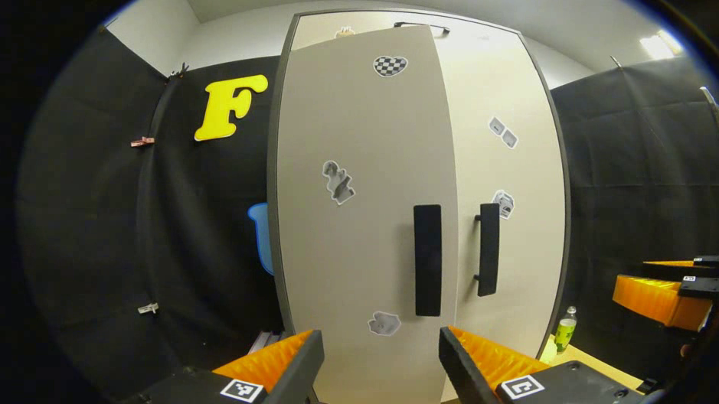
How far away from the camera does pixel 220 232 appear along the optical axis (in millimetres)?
791

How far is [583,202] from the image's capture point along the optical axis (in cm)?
70.8

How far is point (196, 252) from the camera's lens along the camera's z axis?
2.459 feet

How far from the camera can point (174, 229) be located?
0.72 m

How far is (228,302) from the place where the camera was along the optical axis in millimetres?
765

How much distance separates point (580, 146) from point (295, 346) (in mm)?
1228

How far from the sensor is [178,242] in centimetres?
72.4

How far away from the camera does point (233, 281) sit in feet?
2.57

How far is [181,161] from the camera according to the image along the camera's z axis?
2.471 ft

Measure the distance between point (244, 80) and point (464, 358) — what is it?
1149 mm

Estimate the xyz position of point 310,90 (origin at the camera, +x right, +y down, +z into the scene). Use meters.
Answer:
(-0.075, -0.189, 0.326)

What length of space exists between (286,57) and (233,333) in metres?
1.03

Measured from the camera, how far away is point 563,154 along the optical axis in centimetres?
30.1

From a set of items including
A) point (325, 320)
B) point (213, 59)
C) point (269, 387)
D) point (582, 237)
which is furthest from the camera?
point (213, 59)

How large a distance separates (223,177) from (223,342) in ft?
2.43

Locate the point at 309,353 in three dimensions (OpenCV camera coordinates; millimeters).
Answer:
(-30, 95, 110)

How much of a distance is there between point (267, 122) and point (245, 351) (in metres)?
1.04

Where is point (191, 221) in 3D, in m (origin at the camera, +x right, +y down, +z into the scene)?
(-0.629, 0.069, 0.753)

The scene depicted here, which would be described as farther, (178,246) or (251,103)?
(251,103)

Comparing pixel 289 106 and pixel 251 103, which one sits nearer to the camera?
pixel 289 106

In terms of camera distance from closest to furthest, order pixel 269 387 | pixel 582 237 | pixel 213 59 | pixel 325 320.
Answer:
pixel 269 387, pixel 325 320, pixel 582 237, pixel 213 59

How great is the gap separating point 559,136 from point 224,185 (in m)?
0.98

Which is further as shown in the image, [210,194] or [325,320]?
[210,194]
